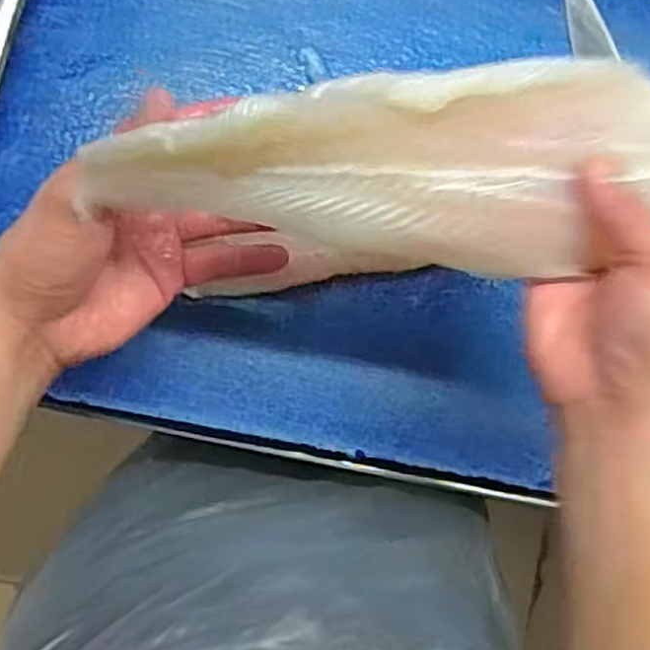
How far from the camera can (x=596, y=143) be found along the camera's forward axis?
13.35 inches

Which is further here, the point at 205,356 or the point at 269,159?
the point at 205,356

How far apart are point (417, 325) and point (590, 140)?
18.5 centimetres

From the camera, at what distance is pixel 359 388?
0.487 meters

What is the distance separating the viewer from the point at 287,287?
48.1 centimetres

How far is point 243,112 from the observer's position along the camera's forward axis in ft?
0.954

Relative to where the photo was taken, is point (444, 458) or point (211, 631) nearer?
point (211, 631)

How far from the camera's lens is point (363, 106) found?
31.1cm

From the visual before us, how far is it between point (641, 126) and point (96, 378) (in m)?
0.336

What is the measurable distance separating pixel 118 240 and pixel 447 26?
28.5 cm

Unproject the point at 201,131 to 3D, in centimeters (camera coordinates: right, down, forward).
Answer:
(-4.7, -7.4, 28.7)

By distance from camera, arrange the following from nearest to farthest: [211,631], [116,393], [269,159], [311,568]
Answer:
[269,159] < [211,631] < [311,568] < [116,393]

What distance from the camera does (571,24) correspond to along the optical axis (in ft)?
1.721

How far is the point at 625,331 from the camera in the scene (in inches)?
12.61

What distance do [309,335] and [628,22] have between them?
338 millimetres

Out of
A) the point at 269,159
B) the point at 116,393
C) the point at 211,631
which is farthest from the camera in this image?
the point at 116,393

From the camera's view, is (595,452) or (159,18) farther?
(159,18)

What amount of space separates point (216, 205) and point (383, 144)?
0.256ft

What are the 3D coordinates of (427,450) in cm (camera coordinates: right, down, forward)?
(6.6, 7.9, 48.7)

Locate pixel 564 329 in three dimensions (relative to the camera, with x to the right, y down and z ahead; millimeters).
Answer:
(111, 2, 344)

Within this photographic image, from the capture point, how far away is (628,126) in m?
0.343

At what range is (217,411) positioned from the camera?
0.478 meters

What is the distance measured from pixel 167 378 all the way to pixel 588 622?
0.272m
